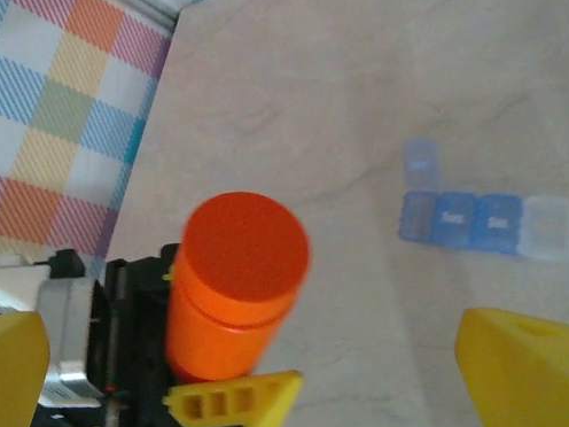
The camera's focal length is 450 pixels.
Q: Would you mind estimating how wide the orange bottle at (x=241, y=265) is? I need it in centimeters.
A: 4.7 centimeters wide.
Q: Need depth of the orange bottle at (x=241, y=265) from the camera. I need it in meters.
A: Close to 0.164 meters.
